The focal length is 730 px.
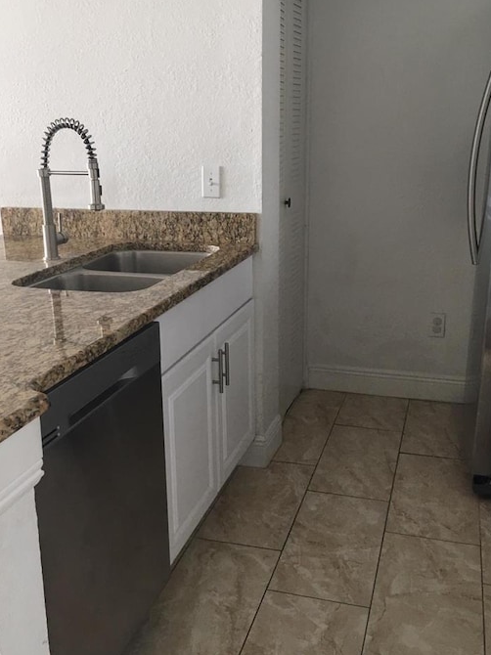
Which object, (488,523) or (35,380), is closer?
(35,380)

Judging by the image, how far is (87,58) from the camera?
2.68m

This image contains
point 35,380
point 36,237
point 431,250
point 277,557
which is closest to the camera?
point 35,380

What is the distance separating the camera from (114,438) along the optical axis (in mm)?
1608

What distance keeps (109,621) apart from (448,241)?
96.6 inches

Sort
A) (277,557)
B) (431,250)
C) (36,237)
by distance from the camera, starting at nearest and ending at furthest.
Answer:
(277,557) < (36,237) < (431,250)

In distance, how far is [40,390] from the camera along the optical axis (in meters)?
1.32

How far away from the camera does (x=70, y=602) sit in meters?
1.45

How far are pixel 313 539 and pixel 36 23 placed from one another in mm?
2109

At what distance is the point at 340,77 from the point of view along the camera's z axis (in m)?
3.40

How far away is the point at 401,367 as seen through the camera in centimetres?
367

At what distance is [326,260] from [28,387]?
2.52 metres

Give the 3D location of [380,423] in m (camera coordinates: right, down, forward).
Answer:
(0.63, 0.45, 3.37)

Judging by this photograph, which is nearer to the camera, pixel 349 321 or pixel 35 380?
pixel 35 380

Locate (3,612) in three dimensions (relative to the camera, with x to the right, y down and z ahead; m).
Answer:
(-0.40, 0.47, 1.20)

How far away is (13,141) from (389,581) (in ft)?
6.94

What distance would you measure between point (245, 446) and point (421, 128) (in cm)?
168

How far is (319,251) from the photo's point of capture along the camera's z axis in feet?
11.9

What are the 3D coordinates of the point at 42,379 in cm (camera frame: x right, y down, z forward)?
(-37, 10, 132)

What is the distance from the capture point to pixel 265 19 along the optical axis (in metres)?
2.54

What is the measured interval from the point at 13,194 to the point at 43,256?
0.57 meters

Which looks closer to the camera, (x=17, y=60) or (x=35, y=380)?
(x=35, y=380)

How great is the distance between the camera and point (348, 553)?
237 cm
